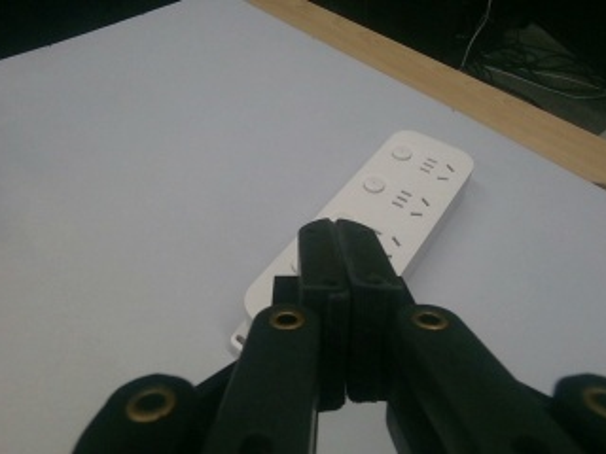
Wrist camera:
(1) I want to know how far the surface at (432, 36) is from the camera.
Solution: 174.0 cm
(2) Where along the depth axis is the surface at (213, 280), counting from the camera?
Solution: 27.7 cm
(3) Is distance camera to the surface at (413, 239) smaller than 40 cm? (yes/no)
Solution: yes
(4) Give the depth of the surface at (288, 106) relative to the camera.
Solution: 41.0 cm
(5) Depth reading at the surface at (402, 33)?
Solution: 177.0 cm
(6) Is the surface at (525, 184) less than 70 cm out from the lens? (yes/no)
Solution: yes
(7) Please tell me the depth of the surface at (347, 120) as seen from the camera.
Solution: 39.5 cm
